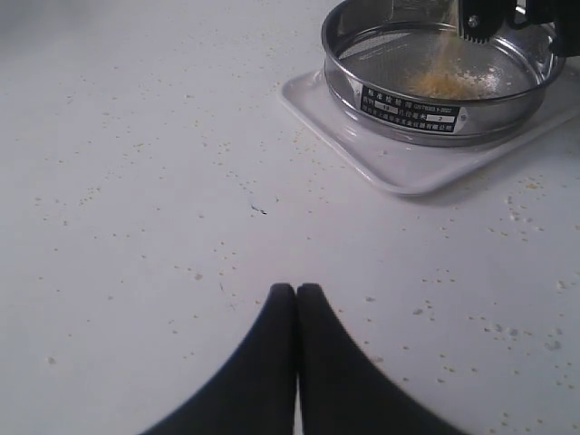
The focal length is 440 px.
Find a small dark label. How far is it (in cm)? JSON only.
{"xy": [391, 109], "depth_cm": 34.3}
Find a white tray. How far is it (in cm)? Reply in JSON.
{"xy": [401, 168], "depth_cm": 34.4}
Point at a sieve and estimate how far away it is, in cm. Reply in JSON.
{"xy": [379, 43], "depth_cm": 45.8}
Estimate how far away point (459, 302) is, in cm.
25.7
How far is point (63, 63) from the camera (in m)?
0.487
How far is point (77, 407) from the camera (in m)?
0.219
